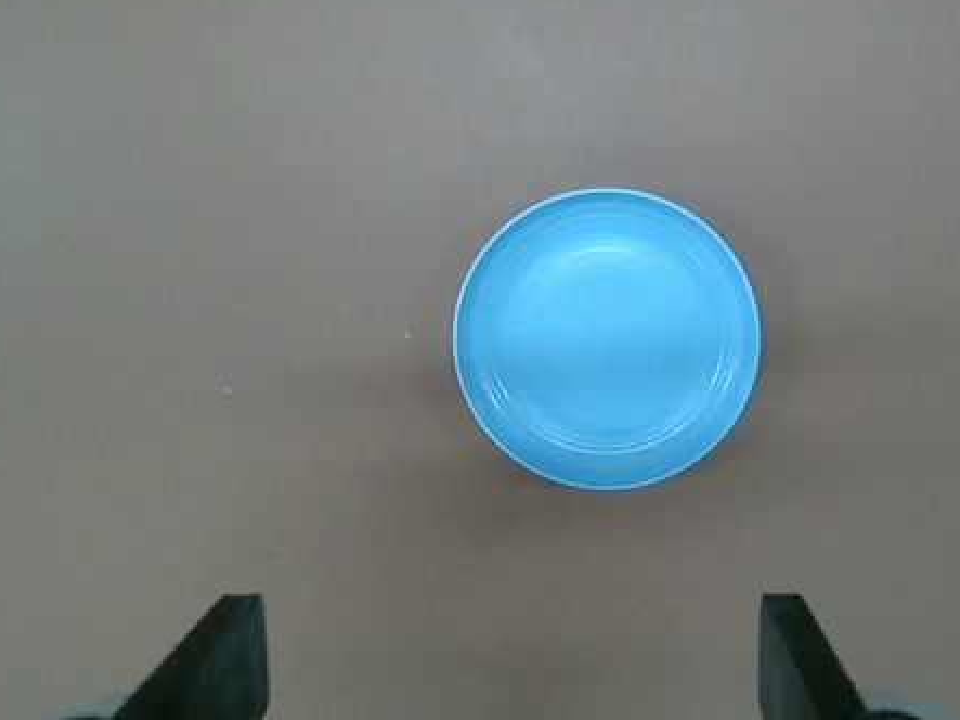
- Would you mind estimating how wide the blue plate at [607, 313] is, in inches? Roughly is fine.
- ~8 in
